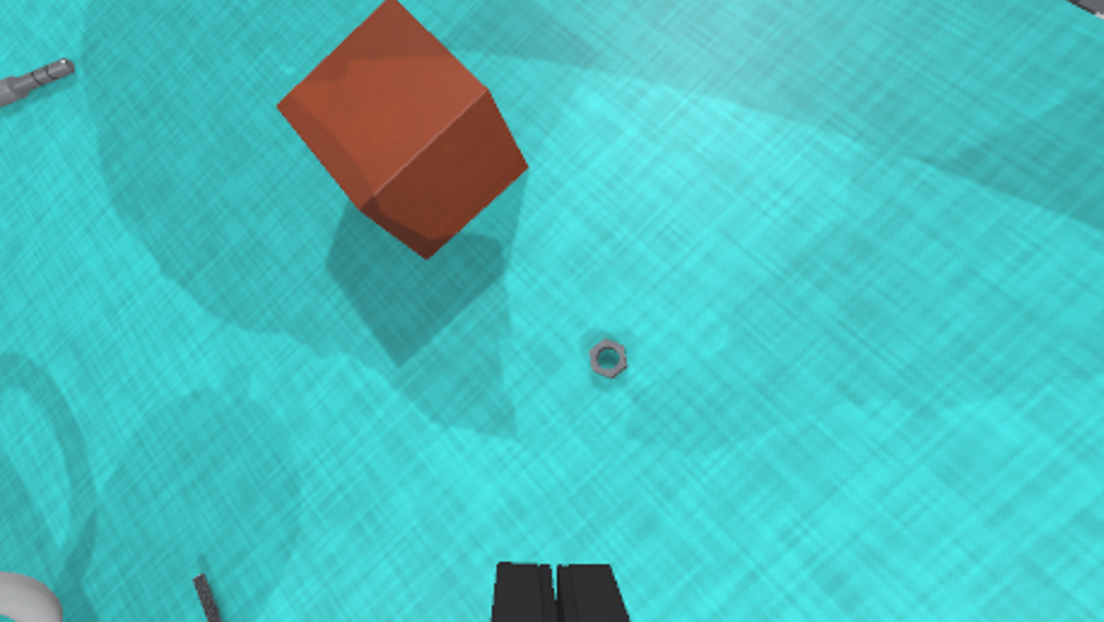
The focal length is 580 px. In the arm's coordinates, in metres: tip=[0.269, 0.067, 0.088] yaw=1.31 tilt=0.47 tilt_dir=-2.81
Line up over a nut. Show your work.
Nut: pixel (608, 345)
Where the gripper would land: (584, 548)
Error right in the image ≈ 0.008 m
Error up in the image ≈ 0.054 m
Image right, in the arm's axes = (cos(yaw), sin(yaw)) = (cos(1.31), sin(1.31)) = (0.258, 0.966)
Image up, in the arm's axes = (-sin(yaw), cos(yaw)) = (-0.966, 0.258)
Move = error right * image right + error up * image up = 0.008 * (0.258, 0.966) + 0.054 * (-0.966, 0.258) = (-0.050, 0.022) m
New position = tip + move = (0.269, 0.067) + (-0.050, 0.022) = (0.219, 0.089) m
Length of the move = sqrt((-0.050)^2 + 0.022^2) = 0.055 m
Lined up before moving (within 0.02 m)? 0.055 >= 0.02, so no
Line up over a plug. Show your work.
Plug: pixel (20, 87)
Where the gripper would land: (584, 548)
Error right in the image ≈ -0.246 m
Error up in the image ≈ 0.177 m
Image right, in the arm's axes = (cos(yaw), sin(yaw)) = (cos(1.31), sin(1.31)) = (0.258, 0.966)
Image up, in the arm's axes = (-sin(yaw), cos(yaw)) = (-0.966, 0.258)
Move = error right * image right + error up * image up = -0.246 * (0.258, 0.966) + 0.177 * (-0.966, 0.258) = (-0.234, -0.192) m
New position = tip + move = (0.269, 0.067) + (-0.234, -0.192) = (0.035, -0.125) m
Length of the move = sqrt((-0.234)^2 + (-0.192)^2) = 0.303 m
Lined up before moving (within 0.02 m)? 0.303 >= 0.02, so no
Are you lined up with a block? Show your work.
Block: pixel (406, 128)
Where the gripper would land: (584, 548)
Error right in the image ≈ -0.038 m
Error up in the image ≈ 0.106 m
Image right, in the arm's axes = (cos(yaw), sin(yaw)) = (cos(1.31), sin(1.31)) = (0.258, 0.966)
Image up, in the arm's axes = (-sin(yaw), cos(yaw)) = (-0.966, 0.258)
Move = error right * image right + error up * image up = -0.038 * (0.258, 0.966) + 0.106 * (-0.966, 0.258) = (-0.112, -0.009) m
New position = tip + move = (0.269, 0.067) + (-0.112, -0.009) = (0.157, 0.058) m
Length of the move = sqrt((-0.112)^2 + (-0.009)^2) = 0.112 m
Lined up (within 0.02 m)? 0.112 >= 0.02, so no
